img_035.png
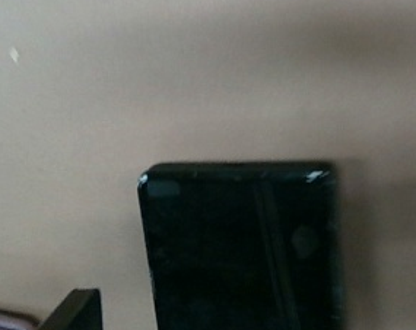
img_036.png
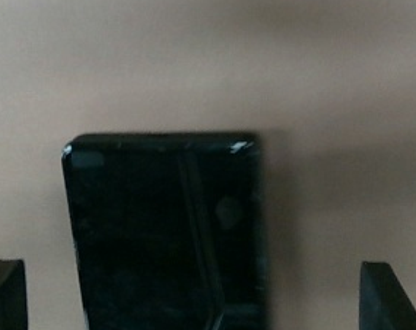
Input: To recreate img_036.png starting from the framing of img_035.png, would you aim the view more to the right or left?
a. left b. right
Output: b
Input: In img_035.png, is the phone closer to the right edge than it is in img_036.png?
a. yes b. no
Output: a
